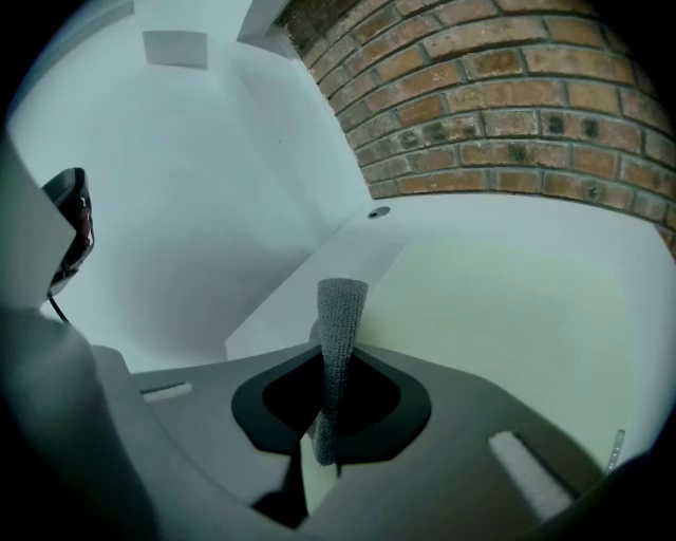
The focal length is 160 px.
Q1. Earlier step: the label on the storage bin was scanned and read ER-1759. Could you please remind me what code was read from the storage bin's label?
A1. ER-1759

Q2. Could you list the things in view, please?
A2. A gripper, a grey cloth-like item, a brick wall, white surfaces and a dark glossy object on the left.

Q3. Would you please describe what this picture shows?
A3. A fisheye view from a gripper shows a grey, textured, cloth-like item between its jaws, with white surfaces and a brick wall beyond.

Q4. Tell me how far into the scene point x=208, y=225 sits, measured from the camera.
A4. ~337 mm

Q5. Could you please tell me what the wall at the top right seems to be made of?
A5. Brick

Q6. What's the camera's distance to the cloth at x=339, y=316?
A6. ~87 mm

